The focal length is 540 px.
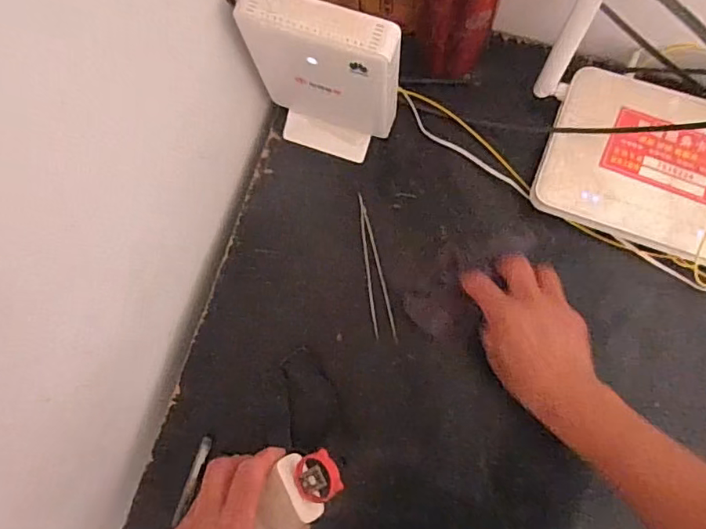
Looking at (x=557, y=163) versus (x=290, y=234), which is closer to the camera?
(x=557, y=163)

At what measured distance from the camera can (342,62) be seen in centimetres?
39.0

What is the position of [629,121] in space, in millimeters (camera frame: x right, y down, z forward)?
(247, -128, 481)

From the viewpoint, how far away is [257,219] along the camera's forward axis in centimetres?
53.6

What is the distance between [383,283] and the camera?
513 millimetres

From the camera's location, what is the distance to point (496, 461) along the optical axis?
1.643ft

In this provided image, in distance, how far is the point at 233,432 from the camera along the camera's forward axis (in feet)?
1.668

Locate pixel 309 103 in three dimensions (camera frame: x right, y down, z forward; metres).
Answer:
(-0.043, -0.159, 0.528)

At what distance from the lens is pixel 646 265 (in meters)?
0.500

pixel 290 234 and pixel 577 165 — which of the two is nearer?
pixel 577 165

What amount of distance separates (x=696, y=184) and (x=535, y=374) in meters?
0.227

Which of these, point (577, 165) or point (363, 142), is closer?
point (577, 165)

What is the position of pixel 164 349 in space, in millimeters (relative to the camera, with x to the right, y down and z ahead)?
(-181, 81, 516)

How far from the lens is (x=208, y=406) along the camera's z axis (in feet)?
1.689

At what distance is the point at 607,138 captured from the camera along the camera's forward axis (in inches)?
18.74

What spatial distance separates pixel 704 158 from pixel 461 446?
1.097ft

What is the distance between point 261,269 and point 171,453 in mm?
191

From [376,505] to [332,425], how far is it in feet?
0.284

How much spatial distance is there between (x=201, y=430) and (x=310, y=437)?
0.104m

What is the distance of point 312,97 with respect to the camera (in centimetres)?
52.5

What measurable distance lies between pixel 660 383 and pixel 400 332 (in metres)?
0.239
